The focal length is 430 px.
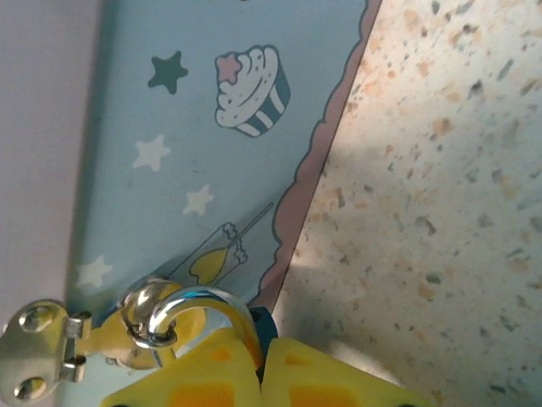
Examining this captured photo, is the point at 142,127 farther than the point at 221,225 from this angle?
No

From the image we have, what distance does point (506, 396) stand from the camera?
0.077m

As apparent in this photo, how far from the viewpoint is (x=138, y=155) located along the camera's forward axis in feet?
0.231

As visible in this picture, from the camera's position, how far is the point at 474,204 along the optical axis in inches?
3.11

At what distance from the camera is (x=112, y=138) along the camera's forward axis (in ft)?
0.218

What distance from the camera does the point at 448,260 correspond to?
83mm

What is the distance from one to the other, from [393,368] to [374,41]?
0.071 metres

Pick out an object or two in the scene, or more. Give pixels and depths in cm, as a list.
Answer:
- padlock [193,304]: 8.4 cm
- small silver hasp [34,349]: 7.6 cm
- tin [235,99]: 7.7 cm
- speckled table [495,153]: 7.6 cm

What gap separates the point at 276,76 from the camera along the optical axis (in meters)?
0.081

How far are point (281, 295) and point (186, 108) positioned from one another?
6.4 cm

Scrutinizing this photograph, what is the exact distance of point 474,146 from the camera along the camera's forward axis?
78mm

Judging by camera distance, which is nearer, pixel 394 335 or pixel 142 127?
pixel 142 127

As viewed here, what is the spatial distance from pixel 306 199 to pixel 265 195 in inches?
0.57

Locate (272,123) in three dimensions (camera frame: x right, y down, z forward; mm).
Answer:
(0, -16, 86)

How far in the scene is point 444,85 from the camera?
8.1 cm

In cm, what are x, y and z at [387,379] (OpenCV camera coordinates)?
(2.6, 3.9, 9.5)

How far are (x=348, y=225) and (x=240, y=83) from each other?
0.043 m

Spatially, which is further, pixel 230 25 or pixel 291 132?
pixel 291 132
